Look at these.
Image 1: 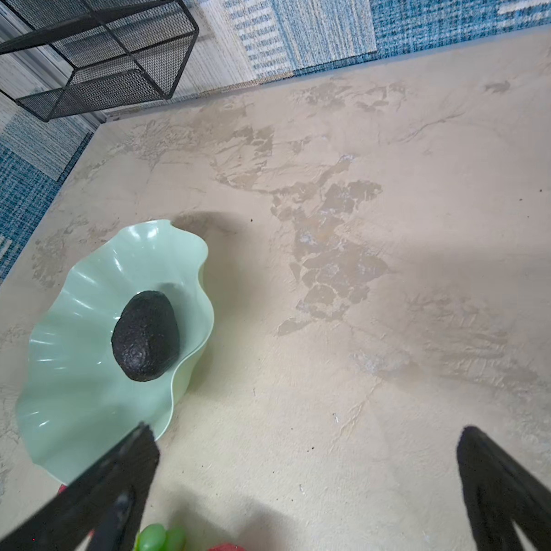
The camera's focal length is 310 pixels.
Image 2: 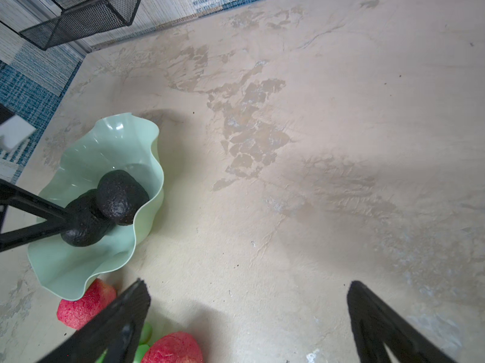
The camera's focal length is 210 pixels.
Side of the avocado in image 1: left.
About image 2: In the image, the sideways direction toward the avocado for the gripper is left.
